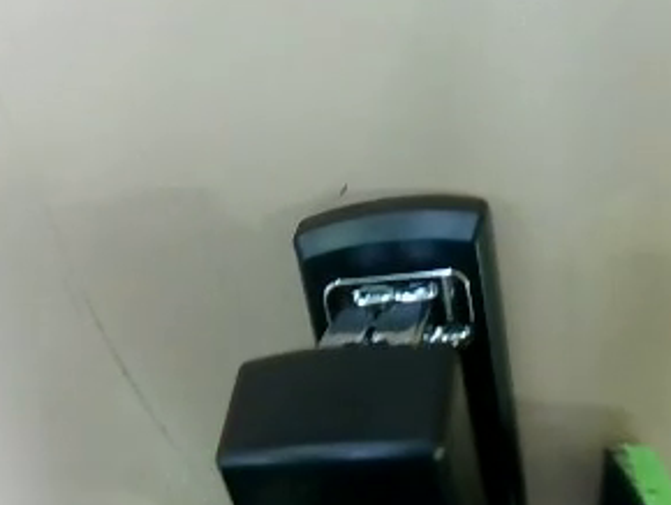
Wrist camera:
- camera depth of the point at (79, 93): 148mm
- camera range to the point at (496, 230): 141mm
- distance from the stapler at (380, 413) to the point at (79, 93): 91mm
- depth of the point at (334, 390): 93mm
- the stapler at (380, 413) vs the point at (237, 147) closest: the stapler at (380, 413)
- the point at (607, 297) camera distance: 141mm
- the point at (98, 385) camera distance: 168mm
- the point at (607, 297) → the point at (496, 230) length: 23mm
